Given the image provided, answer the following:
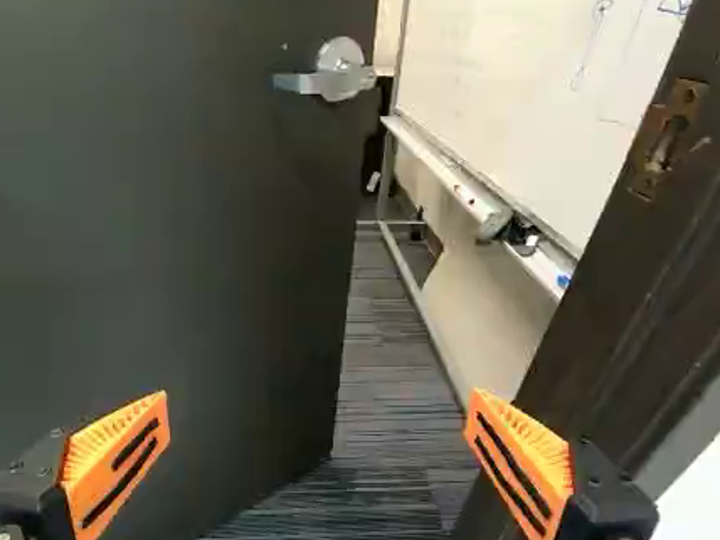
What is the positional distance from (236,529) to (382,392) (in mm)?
657

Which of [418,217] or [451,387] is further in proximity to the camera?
[418,217]

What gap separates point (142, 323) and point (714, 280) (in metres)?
0.642

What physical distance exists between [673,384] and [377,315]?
1.537m

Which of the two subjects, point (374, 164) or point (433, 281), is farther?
point (374, 164)

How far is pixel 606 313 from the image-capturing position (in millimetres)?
320

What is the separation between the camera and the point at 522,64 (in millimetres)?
1043

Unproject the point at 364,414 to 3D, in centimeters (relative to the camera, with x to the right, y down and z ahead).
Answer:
(1.2, 48.7, 131.8)

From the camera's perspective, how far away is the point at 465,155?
1.334 metres

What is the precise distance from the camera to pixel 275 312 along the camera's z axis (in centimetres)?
76.2

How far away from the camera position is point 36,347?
0.498 meters

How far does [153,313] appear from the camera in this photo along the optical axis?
0.592m

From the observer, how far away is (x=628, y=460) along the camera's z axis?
30.2 cm

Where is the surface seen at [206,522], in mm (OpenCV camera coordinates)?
(-384, 631, 903)

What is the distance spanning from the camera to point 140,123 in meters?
0.481

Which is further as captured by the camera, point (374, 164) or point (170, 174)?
point (374, 164)

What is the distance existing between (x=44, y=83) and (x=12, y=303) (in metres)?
0.271

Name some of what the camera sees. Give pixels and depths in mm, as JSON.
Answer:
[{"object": "marked whiteboard", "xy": [545, 73], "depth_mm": 955}]
